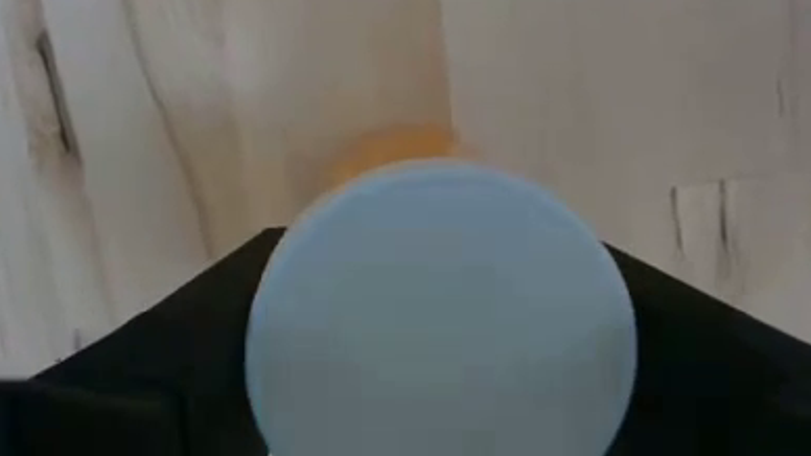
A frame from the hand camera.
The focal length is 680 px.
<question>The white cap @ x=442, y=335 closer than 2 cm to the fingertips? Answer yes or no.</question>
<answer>no</answer>
